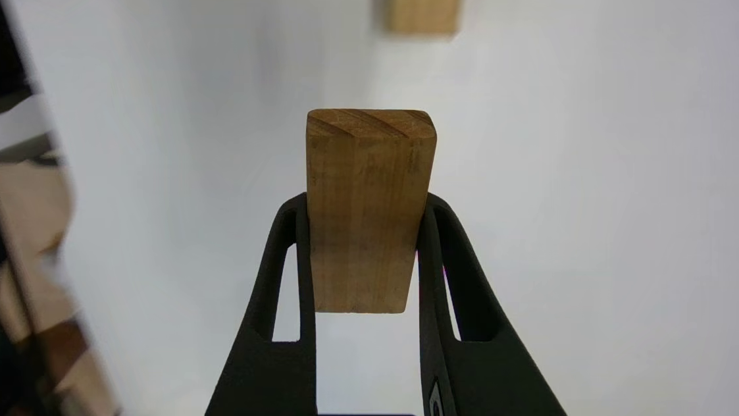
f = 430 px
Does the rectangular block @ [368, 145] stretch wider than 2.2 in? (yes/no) No.
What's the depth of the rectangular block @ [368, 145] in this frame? Roughly 4.4 in.
